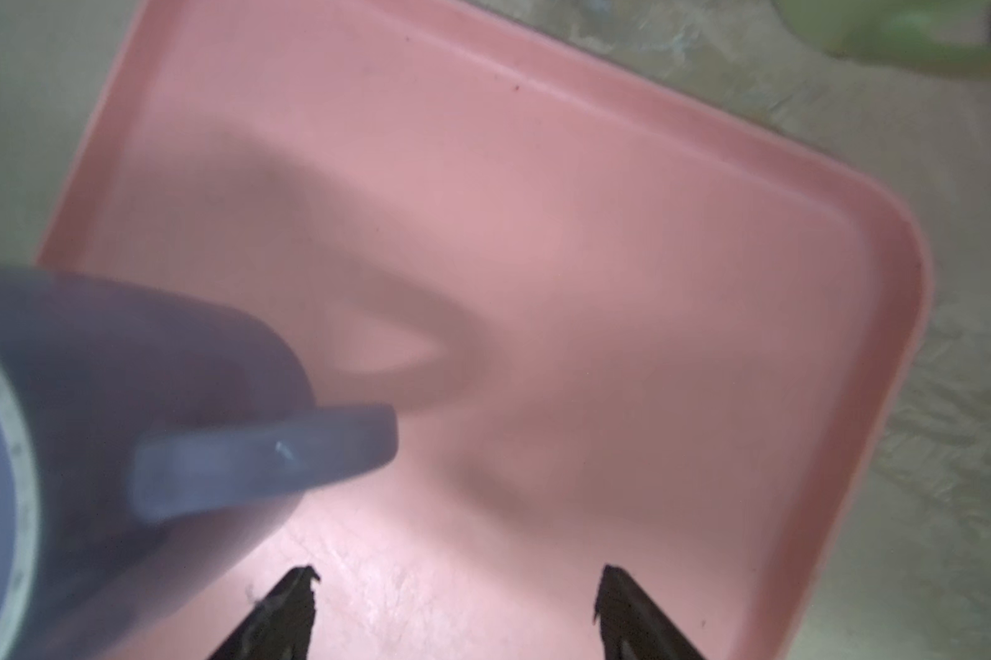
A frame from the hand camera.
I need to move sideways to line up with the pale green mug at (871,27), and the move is 124 millimeters to the right.
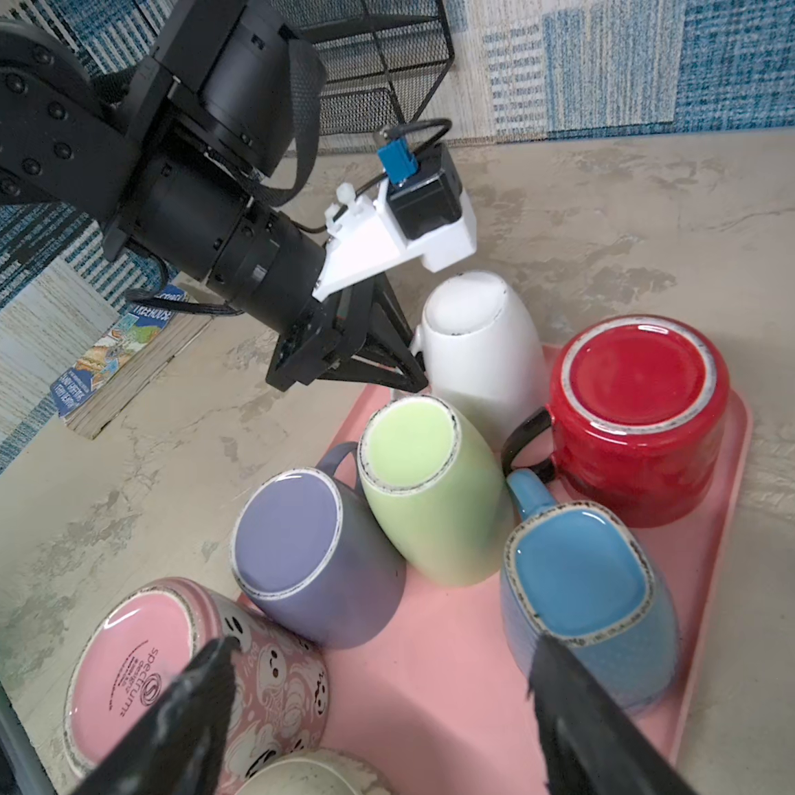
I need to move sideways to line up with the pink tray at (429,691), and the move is 29 millimeters to the right.
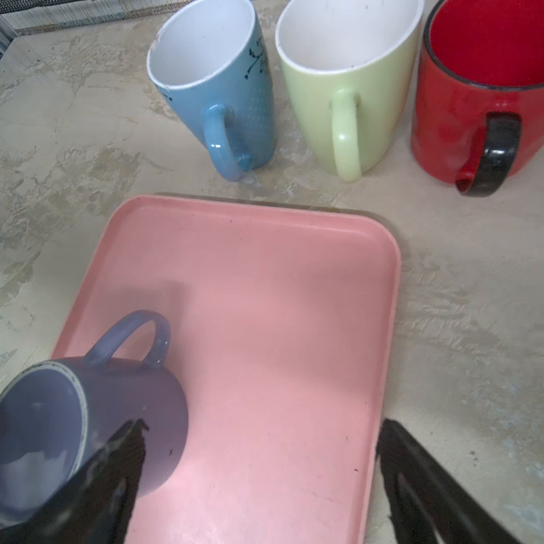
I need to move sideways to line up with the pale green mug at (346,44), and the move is 63 millimeters to the right.
